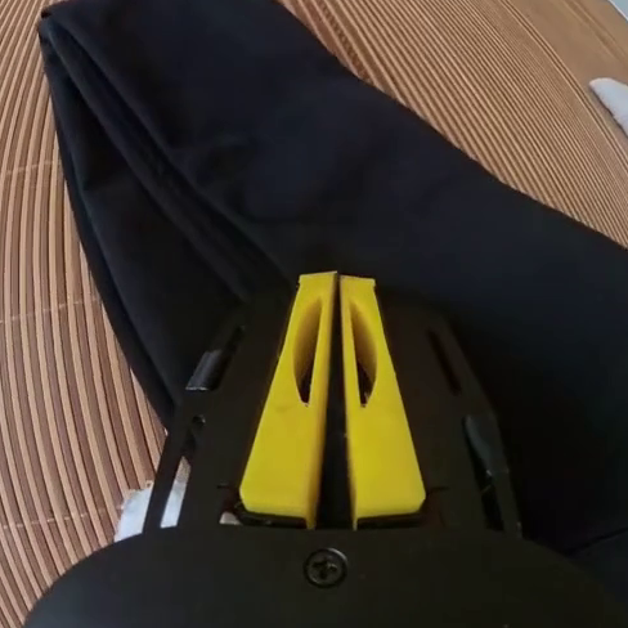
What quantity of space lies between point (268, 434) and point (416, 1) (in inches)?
17.02

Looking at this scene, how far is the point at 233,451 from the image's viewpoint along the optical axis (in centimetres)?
7.3

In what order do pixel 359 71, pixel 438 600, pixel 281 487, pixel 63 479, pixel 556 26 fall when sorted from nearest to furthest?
pixel 438 600 < pixel 281 487 < pixel 63 479 < pixel 359 71 < pixel 556 26

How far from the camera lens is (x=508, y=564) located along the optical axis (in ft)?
0.15

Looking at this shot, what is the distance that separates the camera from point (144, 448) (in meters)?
0.14

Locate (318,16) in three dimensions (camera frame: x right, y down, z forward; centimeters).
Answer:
(-0.1, -25.3, 24.7)

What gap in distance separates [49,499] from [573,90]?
57.3 cm

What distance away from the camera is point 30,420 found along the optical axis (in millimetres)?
133

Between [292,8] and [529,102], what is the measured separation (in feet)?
0.79

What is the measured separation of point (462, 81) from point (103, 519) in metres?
0.38

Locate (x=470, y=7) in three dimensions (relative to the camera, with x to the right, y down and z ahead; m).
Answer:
(0.183, -0.369, 0.314)

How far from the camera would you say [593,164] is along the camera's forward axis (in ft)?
0.90

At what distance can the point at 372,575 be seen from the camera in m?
0.05

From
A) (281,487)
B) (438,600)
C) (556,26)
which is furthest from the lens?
(556,26)

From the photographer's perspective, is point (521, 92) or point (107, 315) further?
point (521, 92)

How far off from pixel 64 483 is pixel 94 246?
110 mm

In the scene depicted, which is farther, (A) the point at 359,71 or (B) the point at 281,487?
(A) the point at 359,71

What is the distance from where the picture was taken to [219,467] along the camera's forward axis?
6.9cm

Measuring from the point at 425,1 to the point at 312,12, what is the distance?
0.509ft

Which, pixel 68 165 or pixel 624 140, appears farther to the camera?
pixel 624 140

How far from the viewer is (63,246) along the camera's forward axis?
0.16 m

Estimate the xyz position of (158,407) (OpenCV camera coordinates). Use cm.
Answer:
(-6.6, 4.0, 14.5)

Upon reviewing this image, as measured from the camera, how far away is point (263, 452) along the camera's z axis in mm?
73
